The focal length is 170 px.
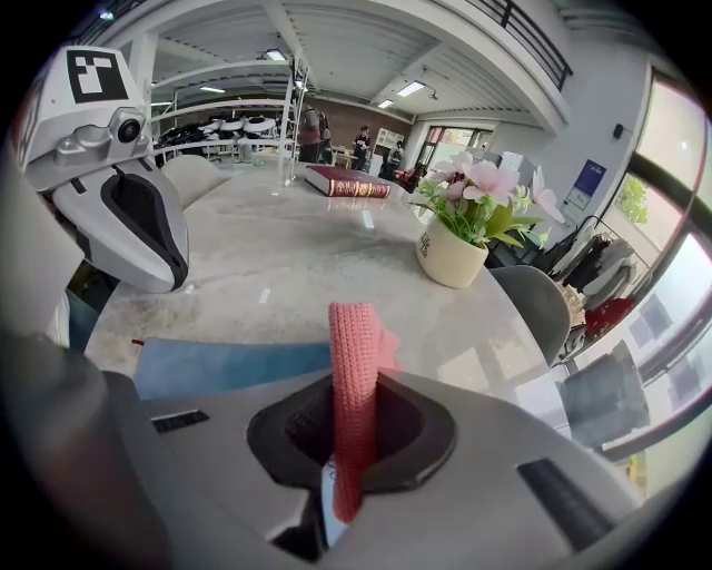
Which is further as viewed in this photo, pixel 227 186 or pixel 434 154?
pixel 434 154

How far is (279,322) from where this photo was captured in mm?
147

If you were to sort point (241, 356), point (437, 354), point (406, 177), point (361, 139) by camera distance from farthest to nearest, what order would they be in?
point (406, 177), point (361, 139), point (437, 354), point (241, 356)

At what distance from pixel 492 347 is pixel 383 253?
220mm

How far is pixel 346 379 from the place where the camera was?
0.07m

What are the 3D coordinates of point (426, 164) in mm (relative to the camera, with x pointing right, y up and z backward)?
(2055, 3628, -4286)

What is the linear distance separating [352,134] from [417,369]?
6432 millimetres

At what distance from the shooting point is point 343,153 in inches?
162.66

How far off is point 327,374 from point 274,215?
292 millimetres

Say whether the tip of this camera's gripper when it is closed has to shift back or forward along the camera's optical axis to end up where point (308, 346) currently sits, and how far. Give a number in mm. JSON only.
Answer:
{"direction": "forward", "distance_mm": 27}

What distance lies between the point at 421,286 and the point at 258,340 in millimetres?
215

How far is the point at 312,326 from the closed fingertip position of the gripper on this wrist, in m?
0.06

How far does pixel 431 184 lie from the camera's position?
0.22 metres

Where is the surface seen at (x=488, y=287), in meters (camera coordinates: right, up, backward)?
(0.275, -0.010, -0.304)

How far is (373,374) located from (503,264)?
9.616 feet

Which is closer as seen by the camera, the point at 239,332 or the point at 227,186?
the point at 239,332

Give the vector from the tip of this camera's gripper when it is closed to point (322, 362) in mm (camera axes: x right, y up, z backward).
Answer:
(-23, -11, -19)

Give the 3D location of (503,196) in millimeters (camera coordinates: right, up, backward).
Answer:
(157, 94, -137)

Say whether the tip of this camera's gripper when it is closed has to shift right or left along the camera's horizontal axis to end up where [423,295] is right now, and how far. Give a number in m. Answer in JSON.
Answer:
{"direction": "right", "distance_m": 0.097}

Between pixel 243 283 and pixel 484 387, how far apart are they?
29.6 centimetres

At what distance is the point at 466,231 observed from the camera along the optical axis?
21.3cm

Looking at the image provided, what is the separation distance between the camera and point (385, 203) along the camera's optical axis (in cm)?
48.4

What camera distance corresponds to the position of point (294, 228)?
26.1 cm

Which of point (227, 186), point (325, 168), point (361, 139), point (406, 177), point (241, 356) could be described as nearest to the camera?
point (241, 356)

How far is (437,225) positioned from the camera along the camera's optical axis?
0.801 ft

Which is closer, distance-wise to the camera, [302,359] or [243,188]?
[302,359]

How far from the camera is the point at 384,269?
9.60 inches
